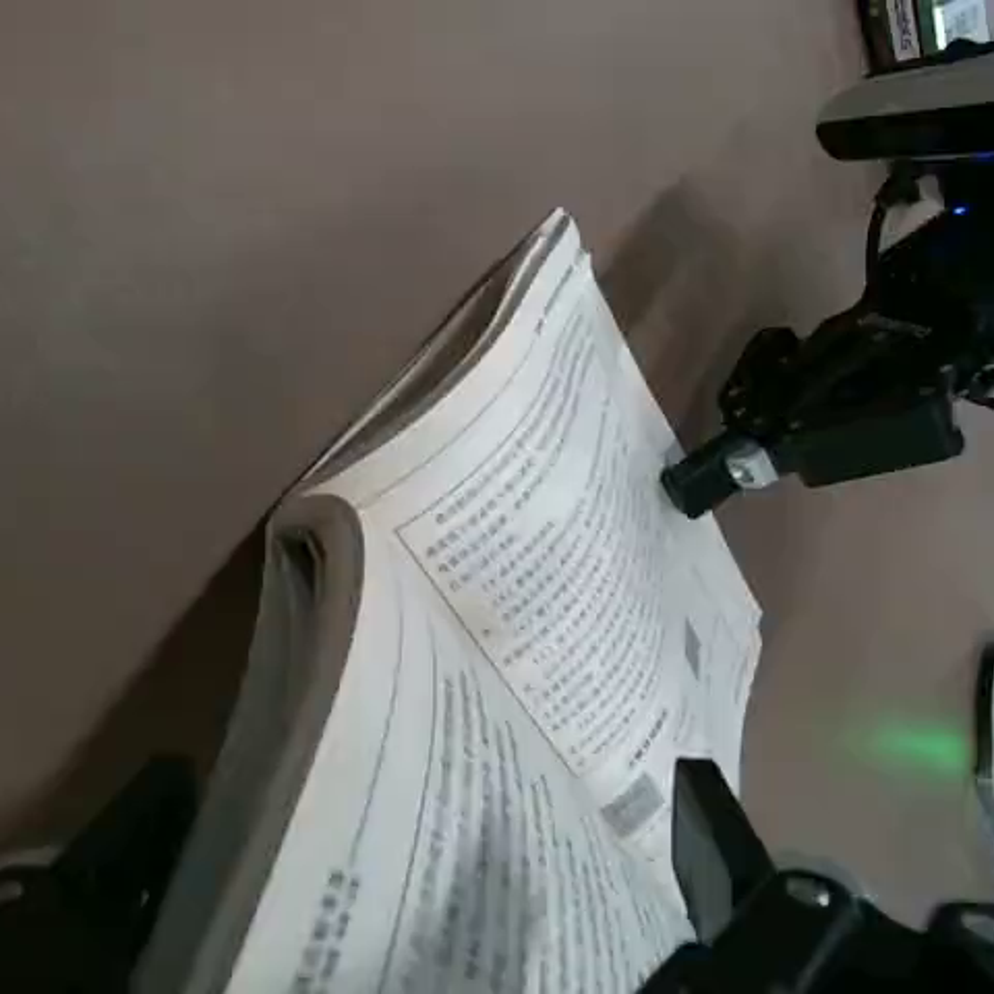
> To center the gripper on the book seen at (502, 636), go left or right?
right
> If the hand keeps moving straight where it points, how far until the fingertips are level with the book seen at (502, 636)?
approximately 8.7cm
